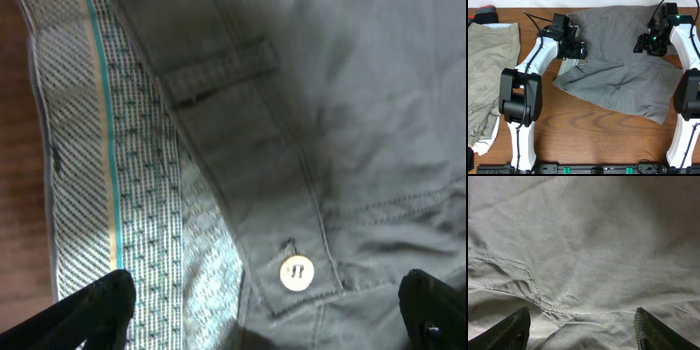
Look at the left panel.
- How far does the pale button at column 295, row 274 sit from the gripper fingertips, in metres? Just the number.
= 0.058
